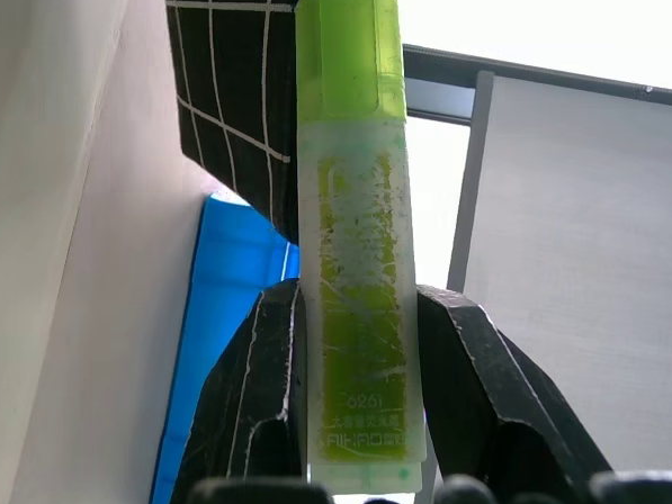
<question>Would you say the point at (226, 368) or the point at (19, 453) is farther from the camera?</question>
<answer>point at (19, 453)</answer>
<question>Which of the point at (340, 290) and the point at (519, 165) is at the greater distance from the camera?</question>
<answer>point at (519, 165)</answer>
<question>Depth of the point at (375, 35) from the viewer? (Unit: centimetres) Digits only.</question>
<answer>9.4</answer>
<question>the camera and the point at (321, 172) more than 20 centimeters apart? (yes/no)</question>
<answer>No</answer>
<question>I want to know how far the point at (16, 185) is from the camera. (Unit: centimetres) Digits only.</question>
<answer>14.9</answer>
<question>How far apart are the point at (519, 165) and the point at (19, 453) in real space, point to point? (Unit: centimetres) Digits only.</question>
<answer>90.4</answer>
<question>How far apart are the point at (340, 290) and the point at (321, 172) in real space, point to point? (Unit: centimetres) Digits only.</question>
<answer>2.5</answer>
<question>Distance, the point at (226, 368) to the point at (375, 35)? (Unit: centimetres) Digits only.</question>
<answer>7.4</answer>
